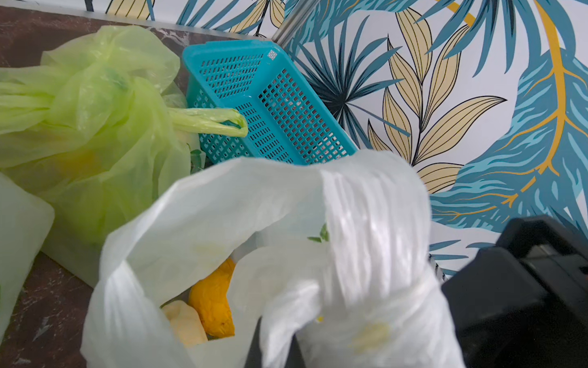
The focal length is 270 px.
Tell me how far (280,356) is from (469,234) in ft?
2.651

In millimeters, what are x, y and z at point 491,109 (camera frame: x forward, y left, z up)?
(642, -440, 158)

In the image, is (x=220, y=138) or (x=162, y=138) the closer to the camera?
(x=162, y=138)

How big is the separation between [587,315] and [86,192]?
282 millimetres

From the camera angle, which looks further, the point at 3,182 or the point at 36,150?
the point at 36,150

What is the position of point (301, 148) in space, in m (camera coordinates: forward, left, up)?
(0.571, -0.013, 0.071)

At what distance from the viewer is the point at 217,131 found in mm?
287

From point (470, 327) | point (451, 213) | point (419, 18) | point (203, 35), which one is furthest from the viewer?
point (451, 213)

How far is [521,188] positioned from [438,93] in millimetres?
270

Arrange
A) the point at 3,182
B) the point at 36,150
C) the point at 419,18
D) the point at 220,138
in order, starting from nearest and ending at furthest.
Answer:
1. the point at 3,182
2. the point at 36,150
3. the point at 220,138
4. the point at 419,18

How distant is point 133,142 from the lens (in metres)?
0.206

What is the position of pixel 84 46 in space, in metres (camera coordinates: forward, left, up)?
(0.201, 0.168, 0.103)

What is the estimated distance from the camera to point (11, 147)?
0.186 meters

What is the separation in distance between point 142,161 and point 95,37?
0.104 m

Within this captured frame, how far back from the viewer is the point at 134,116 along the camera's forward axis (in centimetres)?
20.3

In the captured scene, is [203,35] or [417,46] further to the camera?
[417,46]

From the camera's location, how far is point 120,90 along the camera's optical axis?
0.201 meters

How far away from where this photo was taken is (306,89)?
52.6cm

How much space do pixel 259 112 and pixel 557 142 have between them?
2.037 feet

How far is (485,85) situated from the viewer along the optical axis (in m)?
0.634

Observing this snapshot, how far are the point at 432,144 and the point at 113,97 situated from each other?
0.718 metres

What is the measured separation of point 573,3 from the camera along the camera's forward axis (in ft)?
1.758

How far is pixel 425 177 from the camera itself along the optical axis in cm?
75.3
